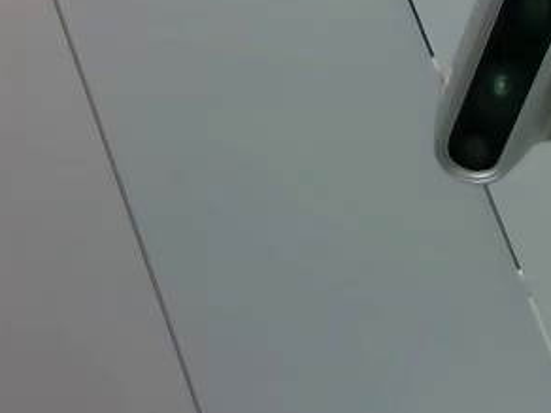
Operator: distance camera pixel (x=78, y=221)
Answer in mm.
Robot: roughly 591 mm
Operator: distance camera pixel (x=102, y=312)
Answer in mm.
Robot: roughly 583 mm
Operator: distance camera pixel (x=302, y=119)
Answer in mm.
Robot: roughly 782 mm
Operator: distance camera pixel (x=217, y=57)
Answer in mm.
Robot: roughly 732 mm
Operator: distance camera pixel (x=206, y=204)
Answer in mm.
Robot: roughly 673 mm
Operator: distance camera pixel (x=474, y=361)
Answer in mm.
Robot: roughly 841 mm
